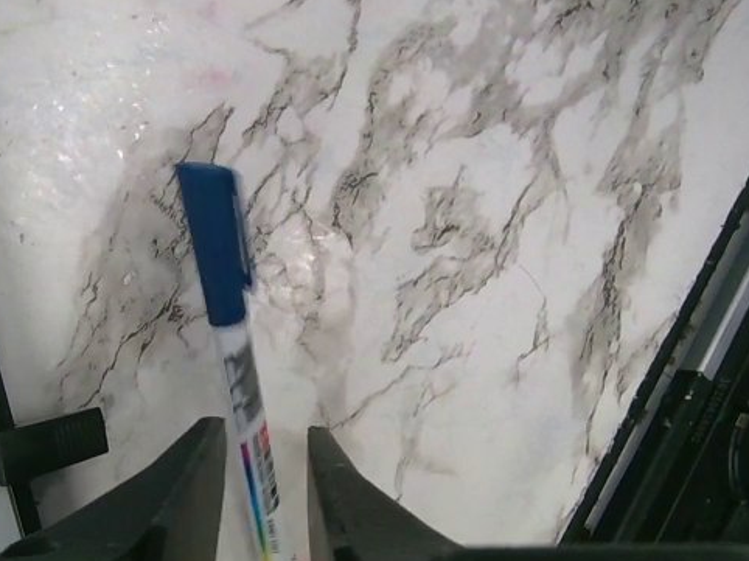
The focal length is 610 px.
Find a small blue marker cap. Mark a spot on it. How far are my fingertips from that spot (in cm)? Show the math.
Where the fingertips would meet: at (259, 441), depth ≈ 14.9 cm
Small blue marker cap: at (210, 187), depth ≈ 18.0 cm
Forward = object depth - fingertip depth = 18.0 - 14.9 = 3.1 cm
Right of the fingertips ≈ -1.6 cm
Down from the fingertips ≈ -7.1 cm
Total distance = sqrt(forward^2 + right^2 + down^2) = sqrt(3.1^2 + (-1.6)^2 + (-7.1)^2) = 7.9 cm
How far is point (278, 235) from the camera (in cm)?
20.1
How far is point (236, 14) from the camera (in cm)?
18.9
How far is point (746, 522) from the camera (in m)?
0.279
